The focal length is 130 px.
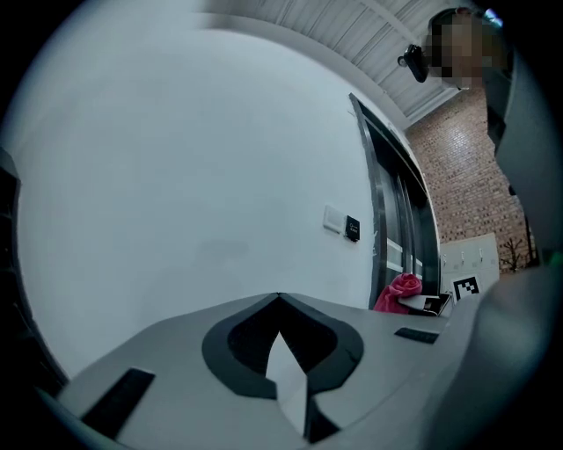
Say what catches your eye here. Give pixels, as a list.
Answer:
- brick wall [456, 185]

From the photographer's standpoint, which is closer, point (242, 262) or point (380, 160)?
point (242, 262)

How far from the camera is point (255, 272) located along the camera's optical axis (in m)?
0.323

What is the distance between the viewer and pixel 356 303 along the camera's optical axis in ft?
1.395

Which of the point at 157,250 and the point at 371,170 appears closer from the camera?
the point at 157,250

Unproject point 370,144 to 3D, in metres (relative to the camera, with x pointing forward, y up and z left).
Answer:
(0.765, 0.555, -0.640)

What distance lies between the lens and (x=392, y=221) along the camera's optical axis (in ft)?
3.470

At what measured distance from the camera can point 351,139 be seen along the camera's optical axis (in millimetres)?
705

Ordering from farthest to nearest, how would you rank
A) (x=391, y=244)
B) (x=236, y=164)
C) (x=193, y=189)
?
(x=391, y=244) → (x=236, y=164) → (x=193, y=189)

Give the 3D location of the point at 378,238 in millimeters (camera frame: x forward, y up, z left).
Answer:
(529, -76, -448)

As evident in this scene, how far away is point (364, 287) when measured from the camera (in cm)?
45.9

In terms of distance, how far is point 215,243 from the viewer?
0.302 m

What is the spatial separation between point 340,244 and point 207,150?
0.538 metres

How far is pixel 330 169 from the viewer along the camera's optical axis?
529mm

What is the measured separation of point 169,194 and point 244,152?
0.251 m

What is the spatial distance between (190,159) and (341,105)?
4.052 feet

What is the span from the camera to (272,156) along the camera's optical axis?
42.2 cm

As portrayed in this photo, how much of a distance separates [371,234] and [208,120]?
801mm
